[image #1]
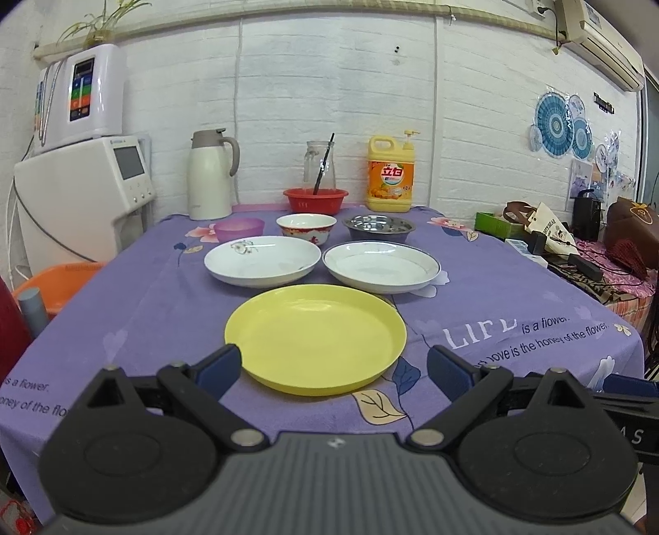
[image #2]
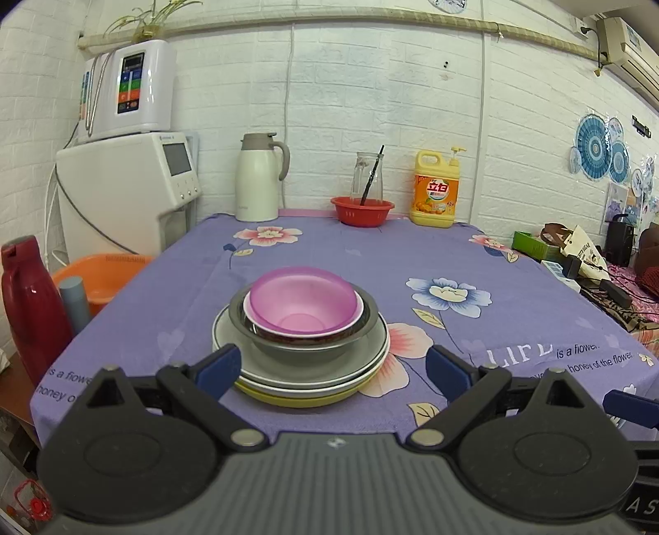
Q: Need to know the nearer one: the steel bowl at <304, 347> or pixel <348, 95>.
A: the steel bowl at <304, 347>
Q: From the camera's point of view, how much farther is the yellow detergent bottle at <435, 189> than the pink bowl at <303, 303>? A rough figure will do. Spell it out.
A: fifty-six centimetres
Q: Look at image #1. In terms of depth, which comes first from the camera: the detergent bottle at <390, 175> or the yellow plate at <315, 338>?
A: the yellow plate
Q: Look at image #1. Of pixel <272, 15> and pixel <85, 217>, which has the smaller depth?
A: pixel <85, 217>
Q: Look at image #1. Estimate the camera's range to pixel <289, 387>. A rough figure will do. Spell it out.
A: twenty-three centimetres
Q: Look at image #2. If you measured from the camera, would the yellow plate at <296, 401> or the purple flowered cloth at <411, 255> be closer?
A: the yellow plate
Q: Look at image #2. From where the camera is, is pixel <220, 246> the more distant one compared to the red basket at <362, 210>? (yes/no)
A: no
